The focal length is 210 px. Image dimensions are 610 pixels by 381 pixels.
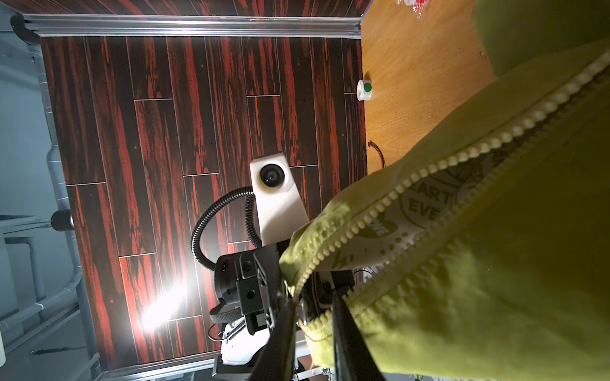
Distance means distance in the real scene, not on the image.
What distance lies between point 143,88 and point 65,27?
0.762ft

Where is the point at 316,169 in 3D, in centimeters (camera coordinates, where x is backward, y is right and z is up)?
(-76.8, 1.8, 6.4)

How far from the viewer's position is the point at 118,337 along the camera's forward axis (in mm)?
718

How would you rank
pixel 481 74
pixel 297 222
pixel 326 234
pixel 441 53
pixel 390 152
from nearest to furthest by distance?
1. pixel 326 234
2. pixel 297 222
3. pixel 481 74
4. pixel 441 53
5. pixel 390 152

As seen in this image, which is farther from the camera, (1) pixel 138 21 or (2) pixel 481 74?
(1) pixel 138 21

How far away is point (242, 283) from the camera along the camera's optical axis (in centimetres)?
18.2

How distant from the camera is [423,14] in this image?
0.398m

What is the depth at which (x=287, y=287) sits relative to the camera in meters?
0.141

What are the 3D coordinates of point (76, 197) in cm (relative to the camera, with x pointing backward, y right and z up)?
(-65.6, -72.4, -2.6)

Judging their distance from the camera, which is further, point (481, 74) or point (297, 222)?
point (481, 74)

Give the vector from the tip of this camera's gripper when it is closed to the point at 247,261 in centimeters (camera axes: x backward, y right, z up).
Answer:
(-8.4, -5.2, -0.7)

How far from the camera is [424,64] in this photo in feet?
1.326

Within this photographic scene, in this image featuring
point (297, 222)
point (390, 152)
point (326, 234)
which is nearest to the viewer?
point (326, 234)

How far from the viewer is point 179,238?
2.344 ft

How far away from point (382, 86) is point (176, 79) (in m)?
0.625

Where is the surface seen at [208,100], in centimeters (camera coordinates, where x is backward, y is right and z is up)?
(-68.9, -33.3, 26.7)

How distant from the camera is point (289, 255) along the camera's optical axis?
0.434ft

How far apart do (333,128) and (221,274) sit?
622 mm

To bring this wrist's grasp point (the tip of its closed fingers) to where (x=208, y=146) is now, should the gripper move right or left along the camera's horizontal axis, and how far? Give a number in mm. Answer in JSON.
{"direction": "left", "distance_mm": 338}

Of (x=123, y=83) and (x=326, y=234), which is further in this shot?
(x=123, y=83)

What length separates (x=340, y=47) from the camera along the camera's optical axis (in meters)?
0.742

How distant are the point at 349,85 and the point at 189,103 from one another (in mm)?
541

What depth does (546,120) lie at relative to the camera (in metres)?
0.093

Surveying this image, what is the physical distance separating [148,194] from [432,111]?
2.687ft

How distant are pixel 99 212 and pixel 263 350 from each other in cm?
88.8

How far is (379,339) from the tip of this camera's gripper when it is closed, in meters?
0.034

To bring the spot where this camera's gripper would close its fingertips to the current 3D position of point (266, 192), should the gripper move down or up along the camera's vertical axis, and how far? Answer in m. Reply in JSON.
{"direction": "up", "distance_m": 0.047}
